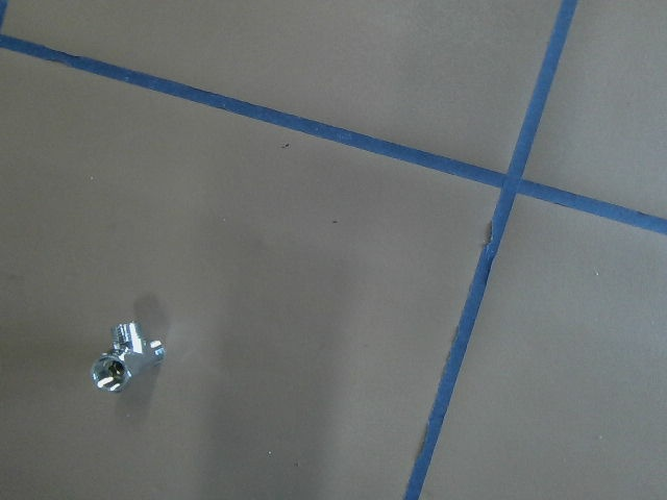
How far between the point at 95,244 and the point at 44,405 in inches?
5.16

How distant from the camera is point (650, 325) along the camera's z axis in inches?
12.84

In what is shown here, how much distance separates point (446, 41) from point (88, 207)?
287mm

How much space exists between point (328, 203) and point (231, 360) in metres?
0.135

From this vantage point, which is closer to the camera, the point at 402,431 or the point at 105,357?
the point at 105,357

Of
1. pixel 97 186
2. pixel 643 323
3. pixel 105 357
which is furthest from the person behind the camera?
pixel 97 186

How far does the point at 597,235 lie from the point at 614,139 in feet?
0.218

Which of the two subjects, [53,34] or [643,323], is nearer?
[643,323]

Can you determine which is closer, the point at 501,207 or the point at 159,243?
the point at 501,207

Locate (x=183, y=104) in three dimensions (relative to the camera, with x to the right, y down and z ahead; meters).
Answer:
(-0.110, -0.105, 0.352)

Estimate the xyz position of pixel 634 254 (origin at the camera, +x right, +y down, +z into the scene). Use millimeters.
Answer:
(203, 4, 326)

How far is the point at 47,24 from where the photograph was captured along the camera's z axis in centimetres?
36.0

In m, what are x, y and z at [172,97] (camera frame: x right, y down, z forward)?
(-0.119, -0.111, 0.352)

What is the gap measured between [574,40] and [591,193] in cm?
10.5

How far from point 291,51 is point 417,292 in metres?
0.193

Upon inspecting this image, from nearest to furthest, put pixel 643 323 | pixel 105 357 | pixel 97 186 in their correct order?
pixel 105 357, pixel 643 323, pixel 97 186

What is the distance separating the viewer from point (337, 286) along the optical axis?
34.5 centimetres

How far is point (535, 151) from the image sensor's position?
330 millimetres

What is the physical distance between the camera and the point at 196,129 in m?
0.351

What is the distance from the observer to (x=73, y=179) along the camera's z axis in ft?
1.183

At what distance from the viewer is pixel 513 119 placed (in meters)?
0.331

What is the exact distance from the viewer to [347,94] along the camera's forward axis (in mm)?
341

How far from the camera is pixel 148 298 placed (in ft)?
1.173
